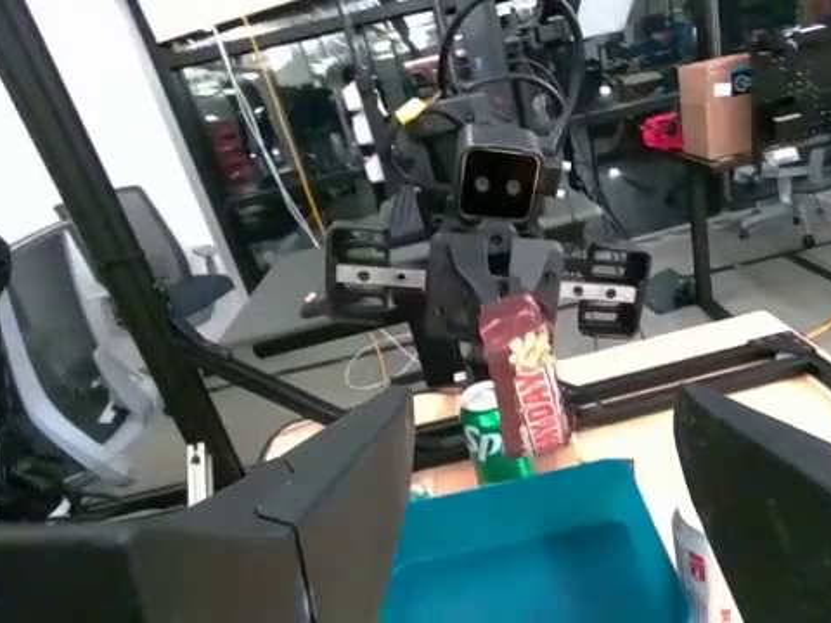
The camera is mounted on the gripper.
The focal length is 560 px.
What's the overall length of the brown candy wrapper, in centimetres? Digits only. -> 6.5
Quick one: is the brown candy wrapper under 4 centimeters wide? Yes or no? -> yes
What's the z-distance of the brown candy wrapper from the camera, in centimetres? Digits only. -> 22.1
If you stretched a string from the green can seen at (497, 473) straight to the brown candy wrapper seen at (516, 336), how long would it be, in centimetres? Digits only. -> 39.1
